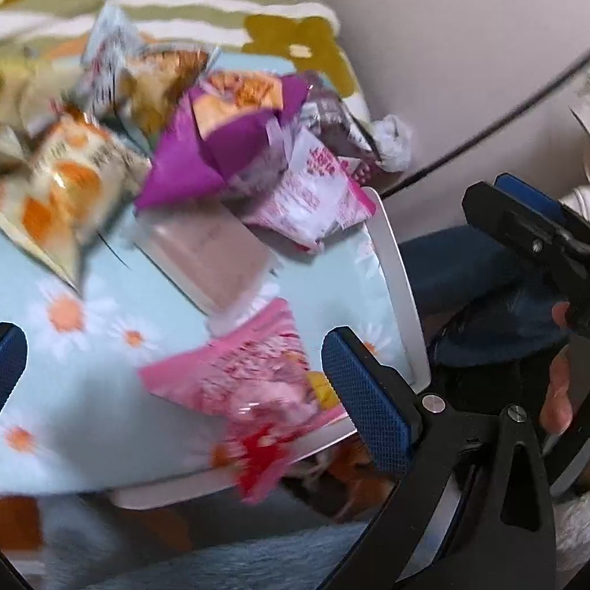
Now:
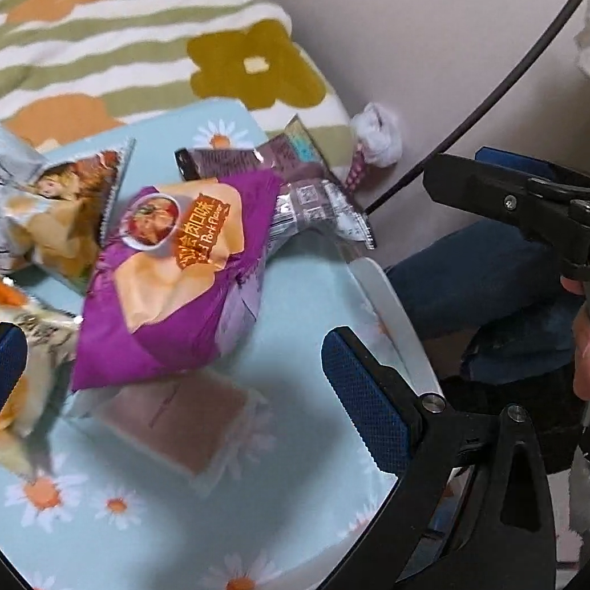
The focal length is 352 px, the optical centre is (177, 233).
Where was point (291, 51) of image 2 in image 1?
[333, 49]
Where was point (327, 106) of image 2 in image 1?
[354, 101]
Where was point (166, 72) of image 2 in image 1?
[223, 35]
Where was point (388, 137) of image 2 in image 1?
[400, 147]
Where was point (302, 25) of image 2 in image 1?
[347, 33]
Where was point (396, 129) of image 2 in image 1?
[409, 142]
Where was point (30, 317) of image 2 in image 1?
[115, 145]
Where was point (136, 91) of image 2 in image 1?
[193, 43]
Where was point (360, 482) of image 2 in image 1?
hidden
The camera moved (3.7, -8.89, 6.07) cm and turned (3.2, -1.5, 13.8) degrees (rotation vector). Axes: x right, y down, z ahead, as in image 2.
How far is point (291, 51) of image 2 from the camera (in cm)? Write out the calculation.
Match in image 1: (333, 49)
Lens distortion: too large to triangulate
Estimated depth ≈ 62.6 cm
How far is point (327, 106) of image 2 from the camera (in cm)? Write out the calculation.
Match in image 1: (354, 101)
Lens distortion: too large to triangulate
Estimated depth ≈ 58.3 cm
